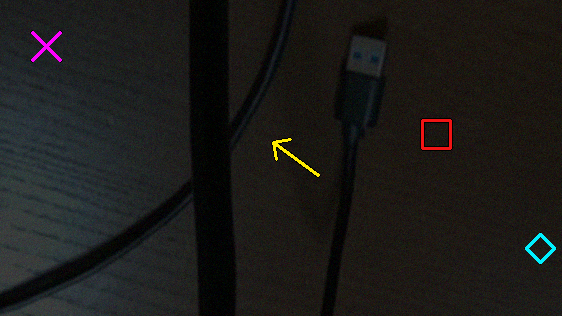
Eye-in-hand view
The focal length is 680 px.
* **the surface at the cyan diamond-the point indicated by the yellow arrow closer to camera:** The point indicated by the yellow arrow.
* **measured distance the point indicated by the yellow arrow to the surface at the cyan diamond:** 13.2 cm.
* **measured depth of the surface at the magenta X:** 20.1 cm.
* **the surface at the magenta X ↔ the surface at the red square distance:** 14.1 cm.
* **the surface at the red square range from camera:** 25.4 cm.
